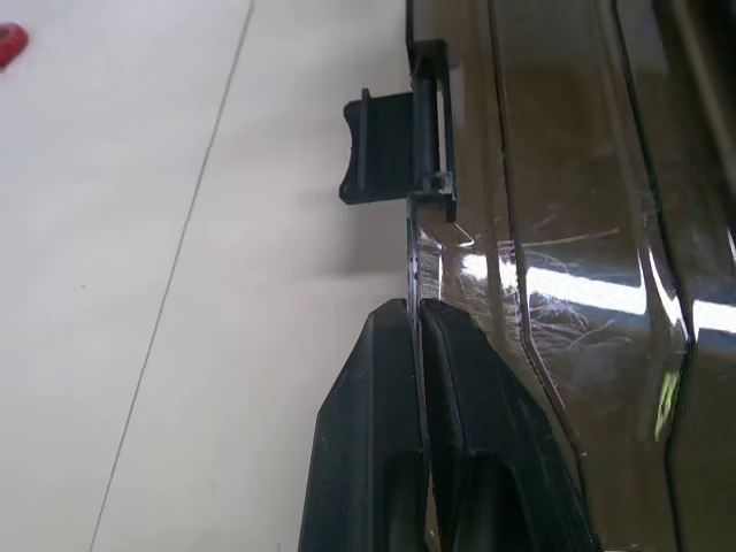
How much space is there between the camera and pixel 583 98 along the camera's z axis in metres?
0.124

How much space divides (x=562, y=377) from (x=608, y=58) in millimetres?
91

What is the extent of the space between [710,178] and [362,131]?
87 millimetres

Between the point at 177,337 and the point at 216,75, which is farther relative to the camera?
the point at 216,75

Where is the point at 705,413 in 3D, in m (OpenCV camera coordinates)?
(0.070, 0.028, 0.093)

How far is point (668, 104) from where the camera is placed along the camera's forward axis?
0.117 metres

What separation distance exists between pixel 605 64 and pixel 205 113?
15.9 cm

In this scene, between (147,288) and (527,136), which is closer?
(527,136)

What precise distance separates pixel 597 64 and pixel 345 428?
0.123m

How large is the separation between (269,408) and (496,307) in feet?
0.245

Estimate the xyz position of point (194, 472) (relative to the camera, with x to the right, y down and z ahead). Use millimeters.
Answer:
(-54, 61, 141)

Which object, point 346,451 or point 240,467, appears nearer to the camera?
point 346,451

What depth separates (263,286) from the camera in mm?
155

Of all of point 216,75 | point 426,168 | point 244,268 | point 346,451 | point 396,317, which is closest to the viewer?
point 346,451

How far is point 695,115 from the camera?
114 mm

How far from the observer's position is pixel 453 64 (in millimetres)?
133

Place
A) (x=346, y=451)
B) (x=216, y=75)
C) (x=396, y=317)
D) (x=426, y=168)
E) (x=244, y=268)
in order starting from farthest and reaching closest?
(x=216, y=75), (x=244, y=268), (x=426, y=168), (x=396, y=317), (x=346, y=451)

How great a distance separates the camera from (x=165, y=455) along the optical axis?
0.486 ft

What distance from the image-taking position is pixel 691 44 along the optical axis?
0.385 feet

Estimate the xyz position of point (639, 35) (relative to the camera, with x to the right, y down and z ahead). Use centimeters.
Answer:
(7.6, -6.8, 12.5)

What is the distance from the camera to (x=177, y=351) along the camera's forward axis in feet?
0.531

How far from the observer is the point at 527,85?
128mm
